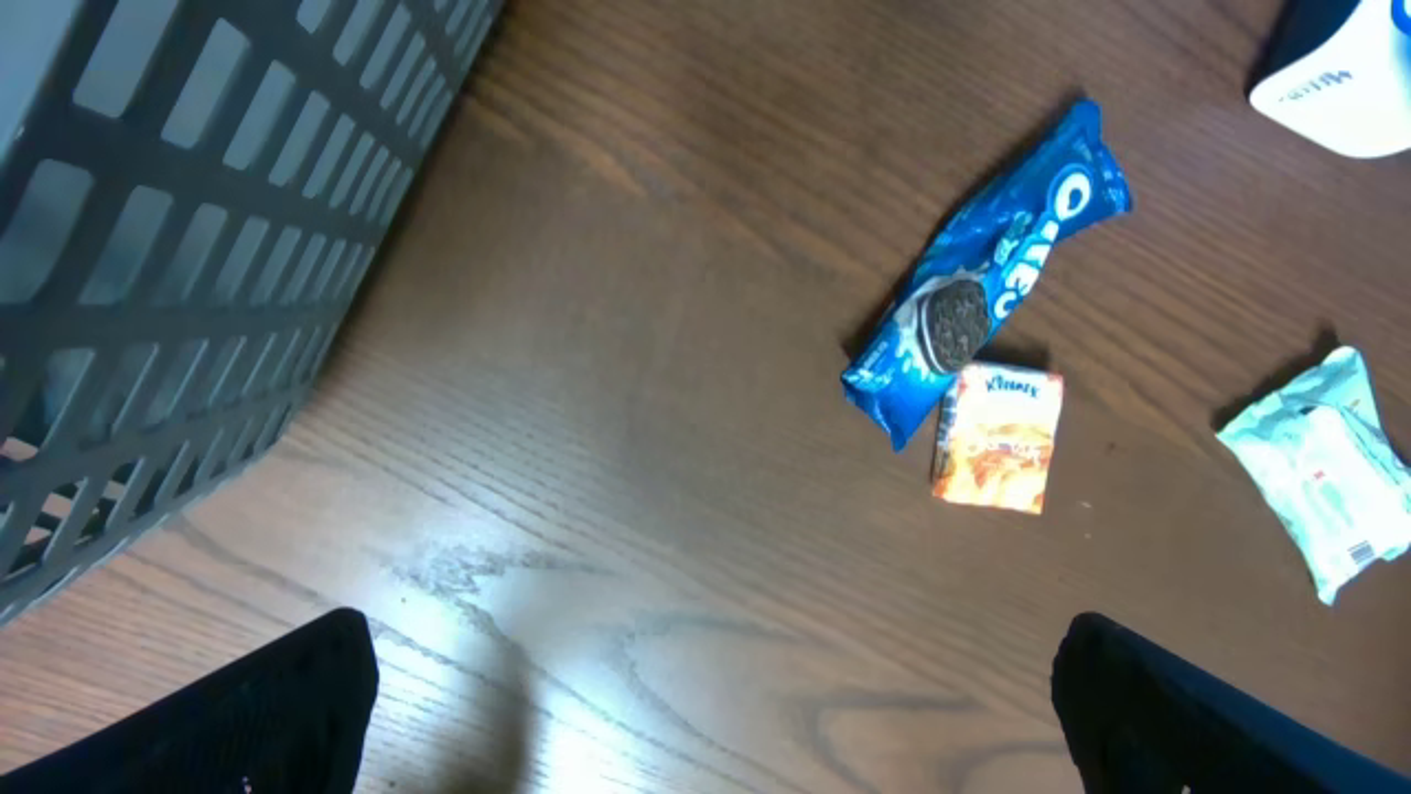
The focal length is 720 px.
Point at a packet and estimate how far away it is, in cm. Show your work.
Location: (1061, 190)
Edge pixels: (857, 406), (1104, 147)
Size in pixels = √((1104 - 857)² + (406 - 147)²) = 358 px
Physical size ≈ 17.8 cm
Distance from the camera = focal length × physical size / size in pixels = 720 × 17.8 / 358 = 35.8 cm
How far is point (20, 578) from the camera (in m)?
0.167
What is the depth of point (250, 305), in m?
0.223
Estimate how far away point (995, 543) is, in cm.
39.6
